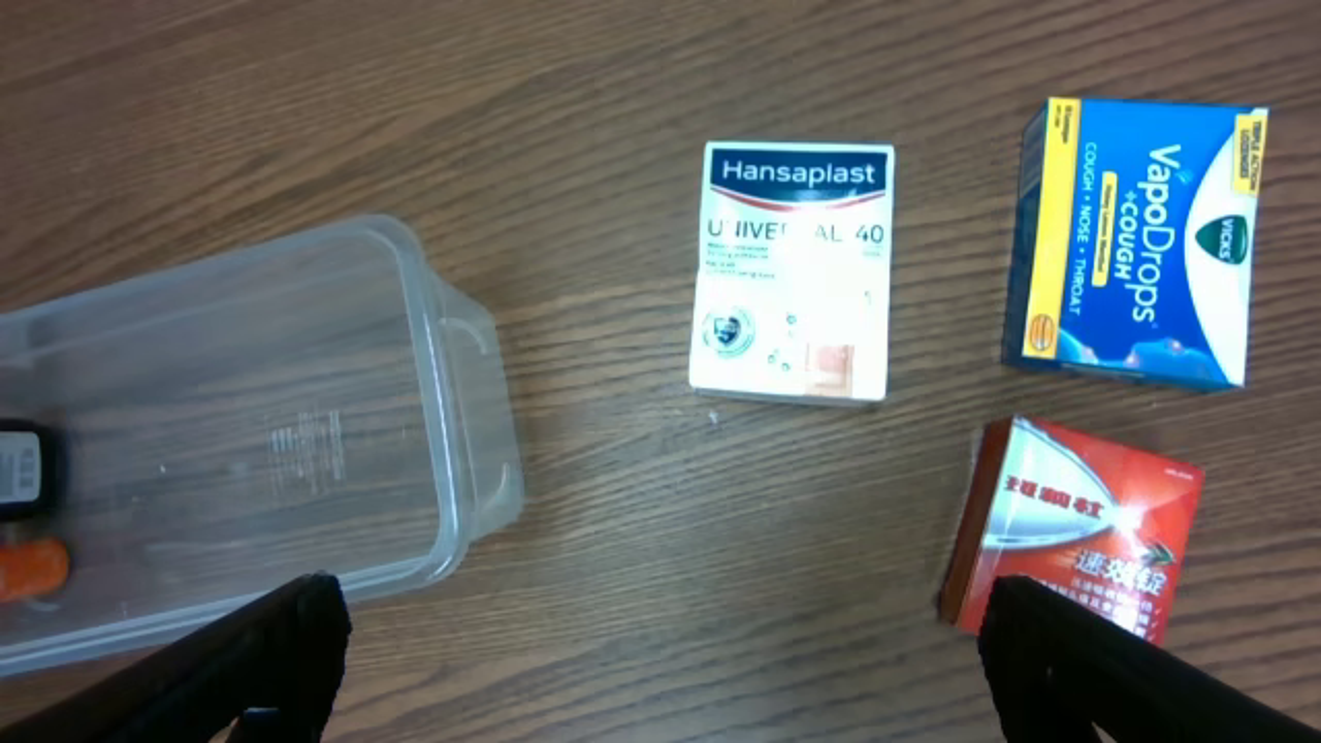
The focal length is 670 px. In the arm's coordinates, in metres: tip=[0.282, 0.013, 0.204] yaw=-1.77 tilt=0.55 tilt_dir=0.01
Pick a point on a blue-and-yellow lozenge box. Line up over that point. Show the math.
Blue-and-yellow lozenge box: pixel (1140, 182)
Going straight down, the gripper lands at: (717, 497)
Error right in the picture ≈ 0.173 m
Error up in the picture ≈ 0.130 m
Picture right, in the arm's axes = (cos(yaw), sin(yaw)) = (cos(-1.77), sin(-1.77)) = (-0.198, -0.980)
Picture up, in the arm's axes = (-sin(yaw), cos(yaw)) = (0.980, -0.198)
Move = error right × picture right + error up × picture up = 0.173 × (-0.198, -0.980) + 0.130 × (0.980, -0.198) = (0.093, -0.195) m
Goal = tip + move = (0.282, 0.013) + (0.093, -0.195) = (0.375, -0.182) m
Length of the move = √(0.093² + (-0.195)²) = 0.216 m
Lined up before moving (within 0.02 m)? 0.216 ≥ 0.02, so no
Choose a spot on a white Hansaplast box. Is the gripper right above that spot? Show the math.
White Hansaplast box: pixel (791, 312)
Going straight down, the gripper lands at: (717, 497)
Error right in the picture ≈ 0.032 m
Error up in the picture ≈ 0.078 m
Picture right, in the arm's axes = (cos(yaw), sin(yaw)) = (cos(-1.77), sin(-1.77)) = (-0.198, -0.980)
Picture up, in the arm's axes = (-sin(yaw), cos(yaw)) = (0.980, -0.198)
Move = error right × picture right + error up × picture up = 0.032 × (-0.198, -0.980) + 0.078 × (0.980, -0.198) = (0.070, -0.047) m
Goal = tip + move = (0.282, 0.013) + (0.070, -0.047) = (0.352, -0.034) m
Length of the move = √(0.070² + (-0.047)²) = 0.084 m
Lined up (within 0.02 m)? 0.084 ≥ 0.02, so no
